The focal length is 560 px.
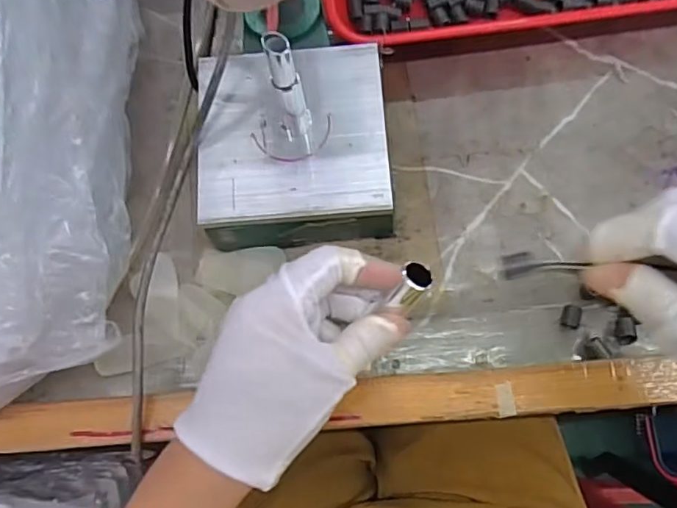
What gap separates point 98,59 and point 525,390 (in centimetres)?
32.6

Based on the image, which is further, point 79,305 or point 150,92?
point 150,92

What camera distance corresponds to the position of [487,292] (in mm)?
375

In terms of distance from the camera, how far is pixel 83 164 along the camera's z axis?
320mm

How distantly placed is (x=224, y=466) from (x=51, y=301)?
13.6cm

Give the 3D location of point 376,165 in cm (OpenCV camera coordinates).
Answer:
(2.4, -5.5, 35.3)

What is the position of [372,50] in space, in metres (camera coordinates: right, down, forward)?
(0.023, -0.135, 0.378)

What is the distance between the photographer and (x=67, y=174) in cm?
31.4

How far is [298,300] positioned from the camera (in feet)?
0.867

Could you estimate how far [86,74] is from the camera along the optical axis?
339 mm

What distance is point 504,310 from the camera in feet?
1.211

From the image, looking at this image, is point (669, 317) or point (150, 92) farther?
point (150, 92)

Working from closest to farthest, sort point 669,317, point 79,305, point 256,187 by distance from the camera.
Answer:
point 669,317, point 79,305, point 256,187

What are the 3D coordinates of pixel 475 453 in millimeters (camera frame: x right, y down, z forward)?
(102, 149, 411)

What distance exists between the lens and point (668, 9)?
416 mm

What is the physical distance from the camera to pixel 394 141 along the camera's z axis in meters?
0.412

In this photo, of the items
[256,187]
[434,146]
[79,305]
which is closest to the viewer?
[79,305]

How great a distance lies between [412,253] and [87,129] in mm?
214

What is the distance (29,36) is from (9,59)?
19 mm

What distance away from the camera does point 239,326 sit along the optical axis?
0.259 meters

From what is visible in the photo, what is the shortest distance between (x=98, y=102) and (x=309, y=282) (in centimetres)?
17.8

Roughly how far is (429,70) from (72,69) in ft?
0.802

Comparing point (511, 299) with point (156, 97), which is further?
point (156, 97)
